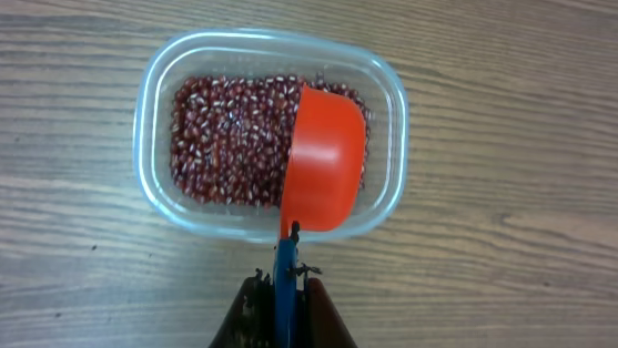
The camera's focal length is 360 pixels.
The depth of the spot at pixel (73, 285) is 25 cm.
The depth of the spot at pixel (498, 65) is 33 cm.
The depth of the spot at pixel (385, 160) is 23 cm.
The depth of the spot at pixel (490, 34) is 32 cm.
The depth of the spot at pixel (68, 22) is 24 cm.
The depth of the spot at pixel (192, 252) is 26 cm.
